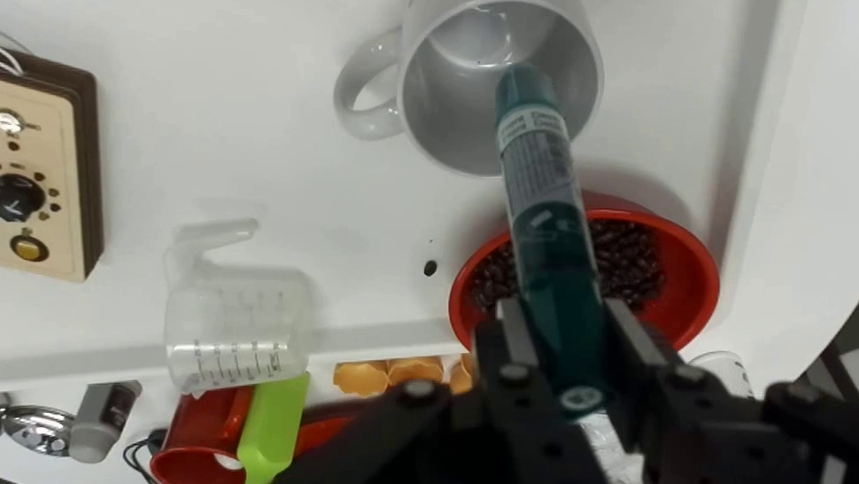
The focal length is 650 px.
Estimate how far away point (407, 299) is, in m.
0.490
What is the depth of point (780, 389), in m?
0.124
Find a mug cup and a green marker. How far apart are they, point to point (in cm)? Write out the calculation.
Mug cup: at (448, 95), depth ≈ 31.6 cm
Green marker: at (549, 227), depth ≈ 17.0 cm
Offset in the image plane ≈ 7.8 cm
Depth offset = 31.6 - 17.0 = 14.6 cm
Distance = sqrt(offset in the image plane^2 + depth offset^2) = sqrt(7.8^2 + 14.6^2) = 16.6 cm
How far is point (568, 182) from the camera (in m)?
0.182
